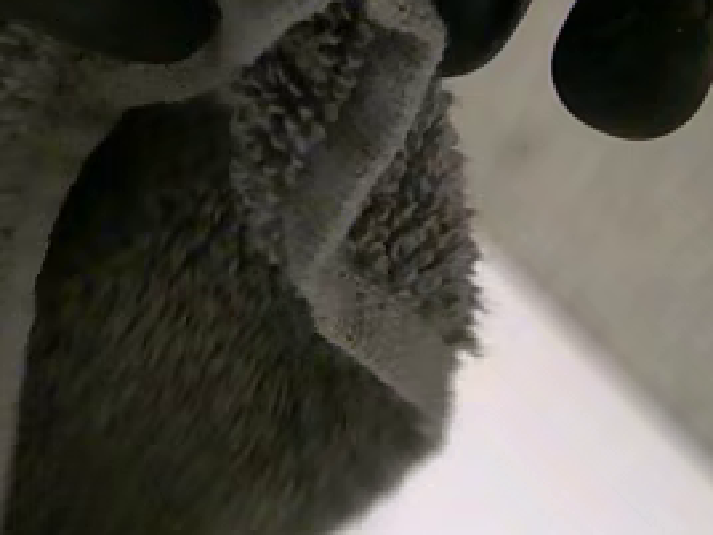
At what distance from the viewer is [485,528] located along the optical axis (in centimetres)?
52.6

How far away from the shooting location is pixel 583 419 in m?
0.654

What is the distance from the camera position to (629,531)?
0.600 meters

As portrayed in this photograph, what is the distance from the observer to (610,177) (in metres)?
0.678

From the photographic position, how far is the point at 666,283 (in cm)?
68.3

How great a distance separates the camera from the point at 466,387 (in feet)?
1.983

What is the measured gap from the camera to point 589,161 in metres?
0.681

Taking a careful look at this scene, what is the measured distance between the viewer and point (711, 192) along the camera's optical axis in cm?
65.3

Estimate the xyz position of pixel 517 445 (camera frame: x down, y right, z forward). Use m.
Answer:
(0.095, 0.087, 0.592)

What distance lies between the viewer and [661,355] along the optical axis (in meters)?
0.698
